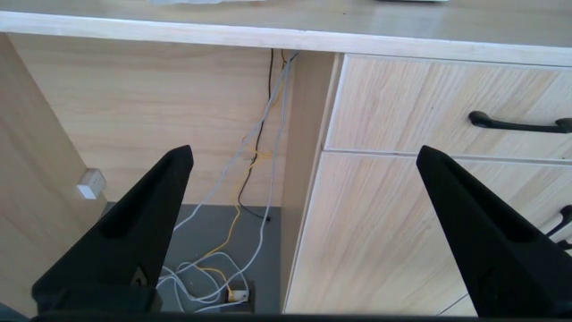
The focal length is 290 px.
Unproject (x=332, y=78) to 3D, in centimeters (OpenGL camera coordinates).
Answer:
(4.9, 9.8, -31.3)

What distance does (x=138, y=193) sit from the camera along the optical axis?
96 millimetres

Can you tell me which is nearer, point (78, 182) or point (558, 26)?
point (558, 26)

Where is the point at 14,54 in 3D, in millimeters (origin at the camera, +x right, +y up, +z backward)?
(-723, 314, -781)

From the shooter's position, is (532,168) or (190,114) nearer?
(532,168)

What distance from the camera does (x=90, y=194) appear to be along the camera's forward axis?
1103mm

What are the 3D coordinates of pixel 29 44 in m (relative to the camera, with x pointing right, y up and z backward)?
(-0.678, 0.337, -0.775)

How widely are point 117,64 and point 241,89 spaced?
34.6 centimetres

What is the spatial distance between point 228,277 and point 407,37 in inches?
39.99

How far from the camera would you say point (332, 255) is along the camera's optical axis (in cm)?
61.6

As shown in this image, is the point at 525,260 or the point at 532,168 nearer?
the point at 525,260

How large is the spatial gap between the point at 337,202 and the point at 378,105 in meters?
0.20

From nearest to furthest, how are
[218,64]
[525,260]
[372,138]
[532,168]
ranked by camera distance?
[525,260] → [372,138] → [532,168] → [218,64]

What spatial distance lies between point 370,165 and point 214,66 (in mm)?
568

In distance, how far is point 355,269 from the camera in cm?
65.9

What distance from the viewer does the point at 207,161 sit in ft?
3.55

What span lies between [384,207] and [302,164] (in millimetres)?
160

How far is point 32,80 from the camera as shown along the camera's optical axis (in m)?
0.84

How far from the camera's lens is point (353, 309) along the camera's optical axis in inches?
33.17

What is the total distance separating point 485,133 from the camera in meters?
0.37

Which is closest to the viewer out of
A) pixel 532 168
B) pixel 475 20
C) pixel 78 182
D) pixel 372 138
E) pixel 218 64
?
pixel 475 20

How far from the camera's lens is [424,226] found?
54.9 cm

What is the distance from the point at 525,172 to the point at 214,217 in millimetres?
1039
